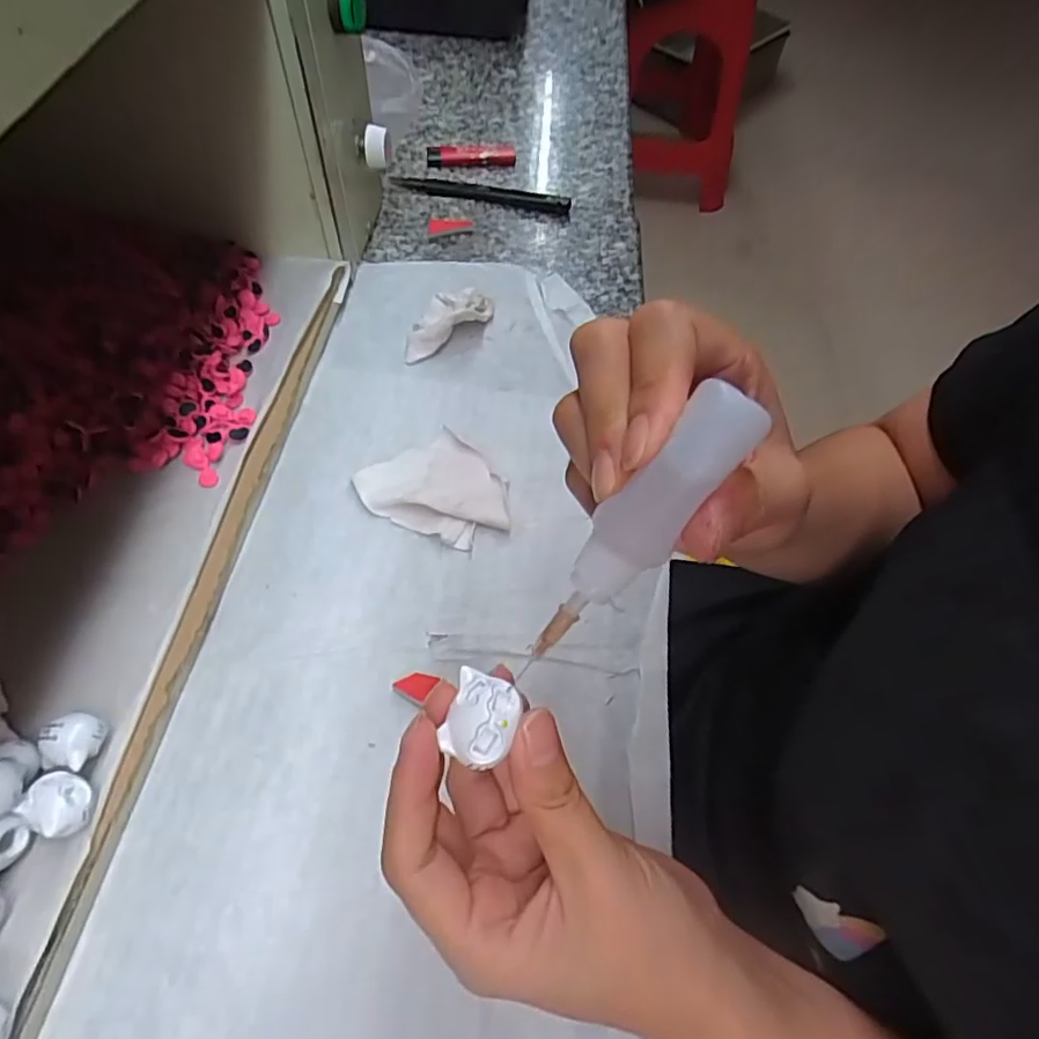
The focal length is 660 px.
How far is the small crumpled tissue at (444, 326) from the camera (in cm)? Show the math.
Edge pixels: (404, 356), (492, 302)
True span: about 6.8 cm
Span in pixels = sqrt((492 - 404)^2 + (356 - 302)^2) = 103 px
Depth = focal length * true span / span in pixels = 660 * 6.8 / 103 = 43.6 cm
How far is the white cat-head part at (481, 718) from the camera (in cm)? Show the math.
Edge pixels: (497, 677), (465, 766)
True span: about 2.7 cm
Span in pixels = sqrt((497 - 465)^2 + (766 - 677)^2) = 95 px
Depth = focal length * true span / span in pixels = 660 * 2.7 / 95 = 18.8 cm
